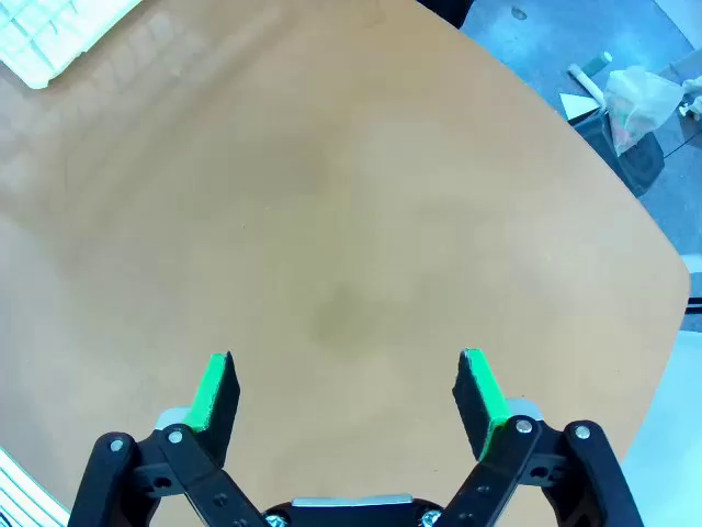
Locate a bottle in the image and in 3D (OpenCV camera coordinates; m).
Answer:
(592, 66), at (0.967, -0.821, 1.235)

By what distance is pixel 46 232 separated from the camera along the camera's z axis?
26.9cm

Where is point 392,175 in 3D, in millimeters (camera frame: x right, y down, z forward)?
(34, -80, 325)

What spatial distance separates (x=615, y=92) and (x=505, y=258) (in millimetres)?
1111

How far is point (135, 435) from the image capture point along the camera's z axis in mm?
266

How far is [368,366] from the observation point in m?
0.30

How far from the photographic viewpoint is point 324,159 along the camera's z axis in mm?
316

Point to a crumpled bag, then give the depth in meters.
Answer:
[642,92], 0.900 meters

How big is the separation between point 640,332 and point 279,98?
1.445ft

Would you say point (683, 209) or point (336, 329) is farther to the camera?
point (683, 209)

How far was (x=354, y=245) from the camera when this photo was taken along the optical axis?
0.31 metres

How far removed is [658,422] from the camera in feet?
2.81

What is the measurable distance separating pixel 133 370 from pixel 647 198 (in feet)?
5.87

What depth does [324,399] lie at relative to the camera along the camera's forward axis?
0.29 m

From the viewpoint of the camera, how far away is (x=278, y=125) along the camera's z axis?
0.31 meters

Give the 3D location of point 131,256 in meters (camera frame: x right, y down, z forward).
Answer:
(-0.175, -0.012, 0.282)

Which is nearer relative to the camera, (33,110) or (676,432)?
(33,110)

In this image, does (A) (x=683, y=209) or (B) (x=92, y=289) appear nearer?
(B) (x=92, y=289)

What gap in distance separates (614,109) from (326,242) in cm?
120.3
